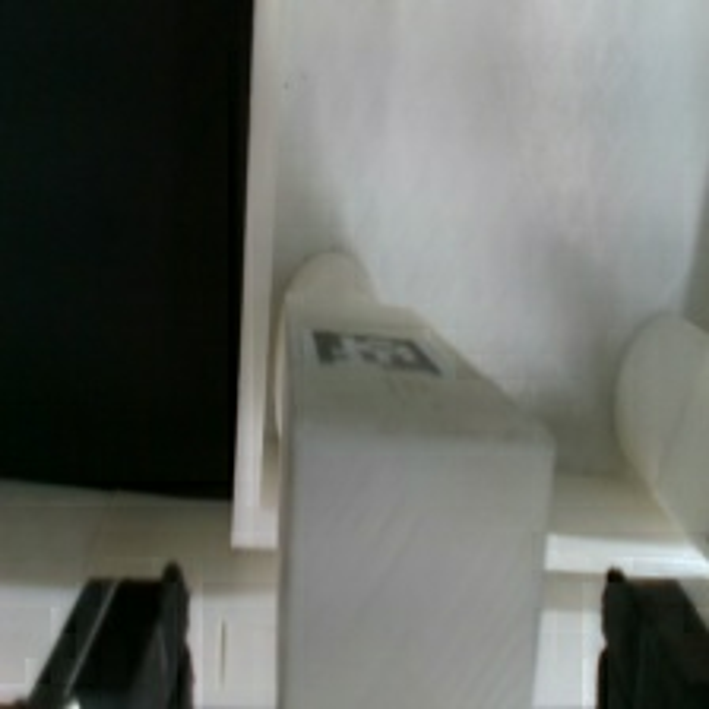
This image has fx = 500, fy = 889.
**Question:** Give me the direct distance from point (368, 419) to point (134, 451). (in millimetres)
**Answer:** Roughly 115 mm

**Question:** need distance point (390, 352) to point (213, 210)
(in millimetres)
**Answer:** Roughly 75 mm

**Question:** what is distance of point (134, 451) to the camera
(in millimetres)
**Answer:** Roughly 151 mm

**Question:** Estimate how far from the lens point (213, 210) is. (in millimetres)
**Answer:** Roughly 142 mm

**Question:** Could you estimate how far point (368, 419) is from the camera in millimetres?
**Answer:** Roughly 60 mm

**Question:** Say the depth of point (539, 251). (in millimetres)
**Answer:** Roughly 159 mm

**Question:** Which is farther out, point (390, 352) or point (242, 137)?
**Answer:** Point (242, 137)

